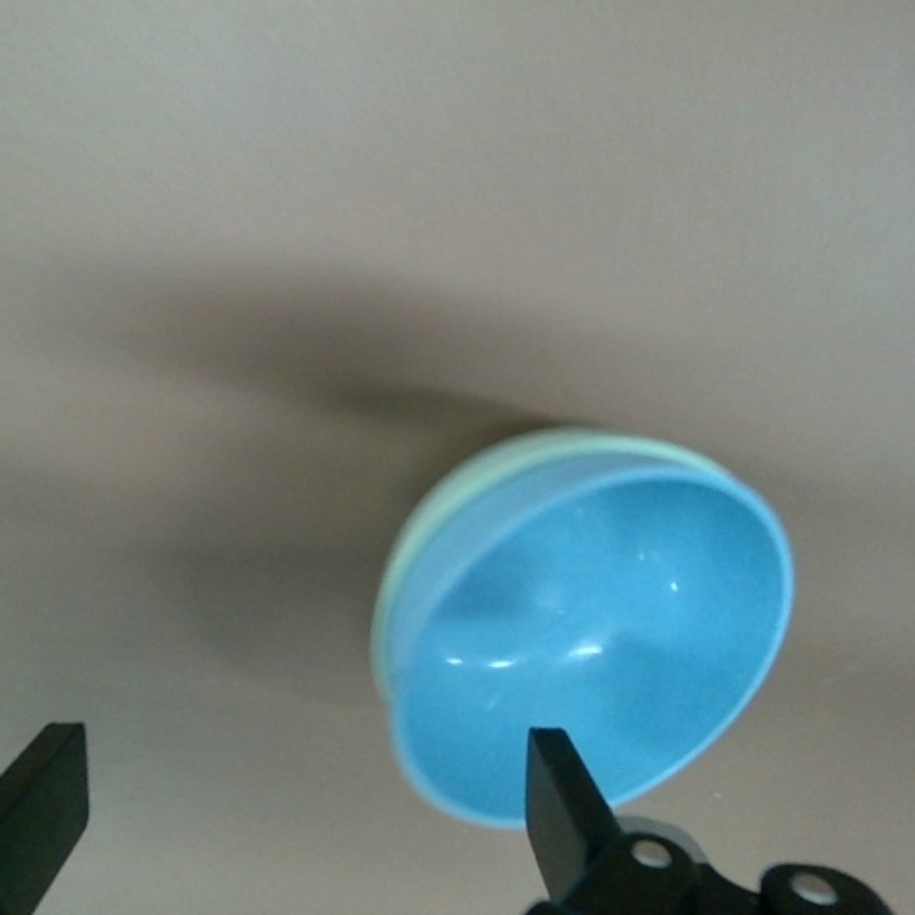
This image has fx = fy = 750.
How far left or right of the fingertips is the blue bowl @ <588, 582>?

Should be 91 millimetres to the right.

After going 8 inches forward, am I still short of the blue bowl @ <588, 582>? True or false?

False.

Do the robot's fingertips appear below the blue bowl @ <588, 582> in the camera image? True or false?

True.

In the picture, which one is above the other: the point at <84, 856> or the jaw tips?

In the picture, the jaw tips are above the point at <84, 856>.

